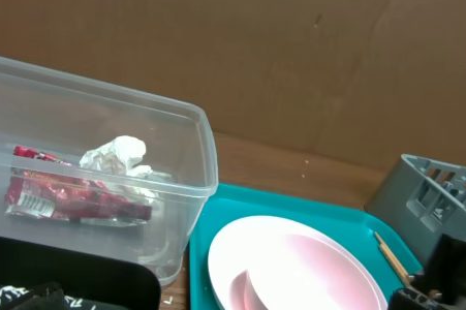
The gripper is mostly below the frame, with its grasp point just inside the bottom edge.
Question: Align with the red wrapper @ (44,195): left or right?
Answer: Left

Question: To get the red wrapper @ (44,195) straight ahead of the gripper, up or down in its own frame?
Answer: Down

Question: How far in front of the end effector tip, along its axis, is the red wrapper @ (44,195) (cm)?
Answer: About 13.5 centimeters

